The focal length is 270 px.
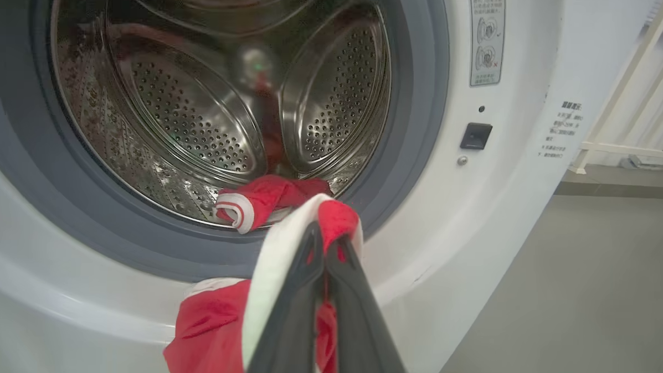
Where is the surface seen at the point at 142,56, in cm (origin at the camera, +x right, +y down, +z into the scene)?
(-27.6, -19.1, 37.7)

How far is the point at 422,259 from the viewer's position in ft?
0.86

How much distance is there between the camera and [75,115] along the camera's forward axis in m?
0.21

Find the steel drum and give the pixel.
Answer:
(193, 119)

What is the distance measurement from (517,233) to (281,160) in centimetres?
38.3

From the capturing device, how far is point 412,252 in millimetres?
263

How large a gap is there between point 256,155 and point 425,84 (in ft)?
1.25

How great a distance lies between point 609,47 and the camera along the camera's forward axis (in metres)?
0.17

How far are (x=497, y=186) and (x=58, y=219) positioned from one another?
34.4 centimetres

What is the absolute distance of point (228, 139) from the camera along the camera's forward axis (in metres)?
0.48

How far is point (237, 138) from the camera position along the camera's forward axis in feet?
1.59

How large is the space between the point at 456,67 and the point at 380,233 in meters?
0.15

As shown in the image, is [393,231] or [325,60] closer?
[393,231]

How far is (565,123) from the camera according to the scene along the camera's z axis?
19.9cm

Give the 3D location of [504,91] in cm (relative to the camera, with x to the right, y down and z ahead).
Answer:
(12.6, -6.9, 19.6)

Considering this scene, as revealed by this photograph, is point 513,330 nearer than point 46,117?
No

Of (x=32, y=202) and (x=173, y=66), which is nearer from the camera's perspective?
(x=32, y=202)

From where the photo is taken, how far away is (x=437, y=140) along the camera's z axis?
0.21m
